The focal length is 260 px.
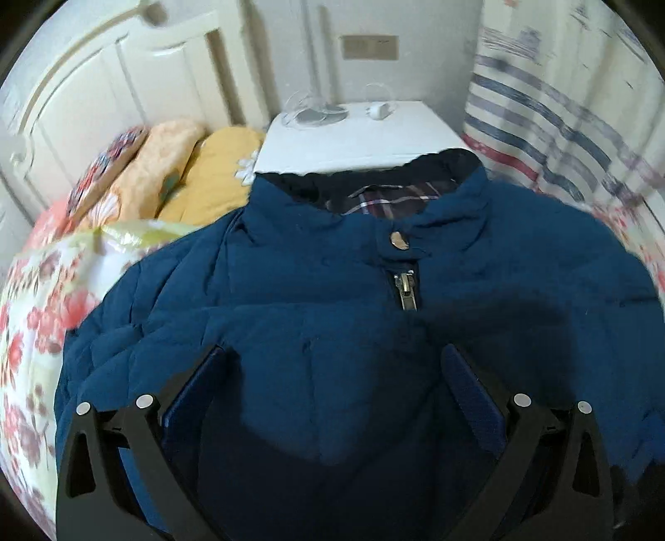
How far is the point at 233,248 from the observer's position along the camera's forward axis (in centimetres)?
15.5

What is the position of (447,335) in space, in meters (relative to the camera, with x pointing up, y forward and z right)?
(-0.029, 0.112, 0.054)

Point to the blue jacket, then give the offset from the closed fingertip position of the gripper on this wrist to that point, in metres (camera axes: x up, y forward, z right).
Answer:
[333,300], offset (0.022, 0.000, -0.001)

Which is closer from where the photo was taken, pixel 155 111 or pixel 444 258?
pixel 444 258

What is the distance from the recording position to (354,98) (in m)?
0.69

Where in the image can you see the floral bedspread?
[38, 316]

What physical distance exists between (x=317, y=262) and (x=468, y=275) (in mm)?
85

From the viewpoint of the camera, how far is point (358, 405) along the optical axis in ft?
0.30

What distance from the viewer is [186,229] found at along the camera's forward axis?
246 millimetres

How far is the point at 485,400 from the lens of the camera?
0.219 feet

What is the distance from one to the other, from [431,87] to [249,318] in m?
0.91

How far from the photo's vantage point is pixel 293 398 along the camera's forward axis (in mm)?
95

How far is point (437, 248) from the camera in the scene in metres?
0.14

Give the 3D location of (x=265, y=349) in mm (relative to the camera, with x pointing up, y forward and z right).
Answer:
(-34, 111, -32)

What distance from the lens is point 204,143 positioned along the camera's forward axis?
636 mm

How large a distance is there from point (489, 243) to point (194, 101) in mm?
900

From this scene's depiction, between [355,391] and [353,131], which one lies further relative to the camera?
[353,131]

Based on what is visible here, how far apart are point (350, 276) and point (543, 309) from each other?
114 millimetres

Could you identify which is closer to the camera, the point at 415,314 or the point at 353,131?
the point at 415,314
